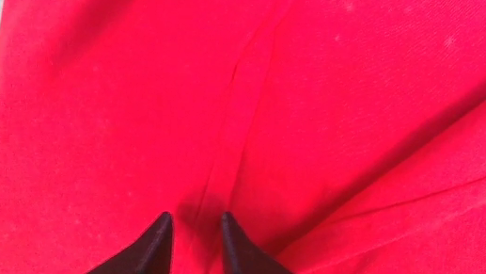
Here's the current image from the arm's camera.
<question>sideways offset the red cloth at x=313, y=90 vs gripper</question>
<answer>4.3 centimeters right</answer>
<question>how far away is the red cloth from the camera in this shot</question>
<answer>13.1 centimeters</answer>
